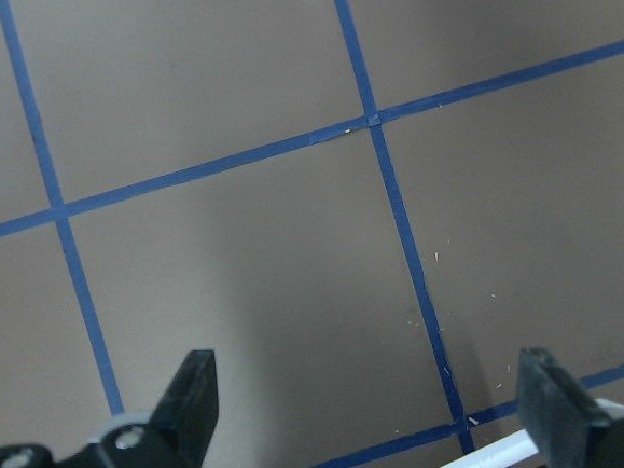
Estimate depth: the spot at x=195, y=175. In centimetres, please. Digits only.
37.6
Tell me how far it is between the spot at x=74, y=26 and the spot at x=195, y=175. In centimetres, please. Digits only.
14.3
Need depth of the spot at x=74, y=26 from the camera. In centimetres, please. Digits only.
38.0
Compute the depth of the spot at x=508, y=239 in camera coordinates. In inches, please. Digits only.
14.7
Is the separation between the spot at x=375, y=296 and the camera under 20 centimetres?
No
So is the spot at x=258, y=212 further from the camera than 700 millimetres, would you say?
No
